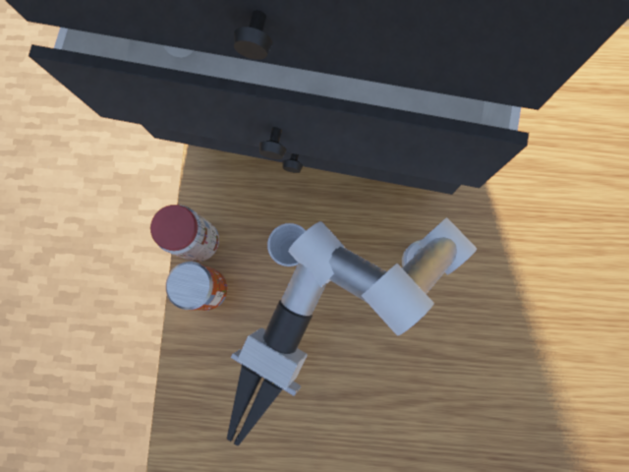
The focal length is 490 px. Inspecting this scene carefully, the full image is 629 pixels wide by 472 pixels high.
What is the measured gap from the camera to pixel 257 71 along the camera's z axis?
0.576m

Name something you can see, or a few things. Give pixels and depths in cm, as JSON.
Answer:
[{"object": "cup", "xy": [283, 243], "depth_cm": 84.9}, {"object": "jar", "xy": [184, 233], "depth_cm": 72.6}, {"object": "can", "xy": [196, 286], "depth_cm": 74.4}]

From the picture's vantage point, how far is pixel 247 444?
809mm

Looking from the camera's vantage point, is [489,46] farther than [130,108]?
No

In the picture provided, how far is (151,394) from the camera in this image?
159.2 cm

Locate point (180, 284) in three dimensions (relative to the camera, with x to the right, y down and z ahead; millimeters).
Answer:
(-205, 75, 746)

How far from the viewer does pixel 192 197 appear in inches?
34.71

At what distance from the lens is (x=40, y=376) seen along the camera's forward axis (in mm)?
1618

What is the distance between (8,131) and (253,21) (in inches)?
70.60

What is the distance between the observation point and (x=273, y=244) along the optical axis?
798mm

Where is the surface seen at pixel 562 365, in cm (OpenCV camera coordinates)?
(41.1, 21.4, 80.7)

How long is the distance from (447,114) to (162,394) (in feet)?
2.099

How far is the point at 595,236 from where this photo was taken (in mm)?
839

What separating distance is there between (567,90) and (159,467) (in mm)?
968

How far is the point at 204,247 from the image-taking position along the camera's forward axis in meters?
0.792

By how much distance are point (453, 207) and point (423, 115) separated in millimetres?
472

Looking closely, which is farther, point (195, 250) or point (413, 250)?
point (413, 250)

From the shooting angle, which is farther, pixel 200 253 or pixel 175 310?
pixel 175 310
